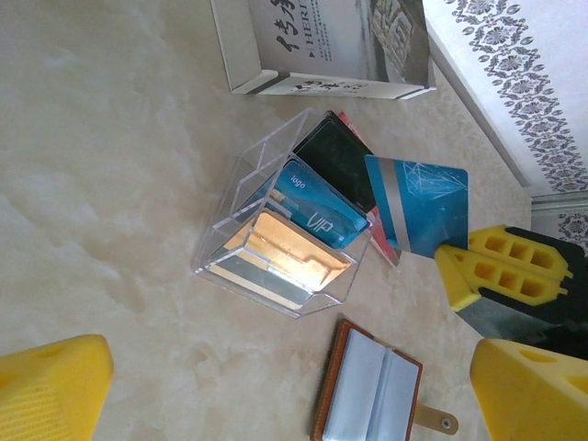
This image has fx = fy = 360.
- the spot at pixel (247, 283) or the spot at pixel (491, 34) in front: the spot at pixel (247, 283)
- the spot at pixel (148, 349) camera range: 21.4 centimetres
- the spot at pixel (226, 189) camera range: 26.0 centimetres
- depth separation the spot at pixel (53, 105) to the spot at pixel (544, 204): 65.9 centimetres
- camera depth of the spot at pixel (138, 363): 20.9 centimetres
- 3D distance between the spot at pixel (148, 349) and the spot at pixel (226, 189): 11.6 centimetres
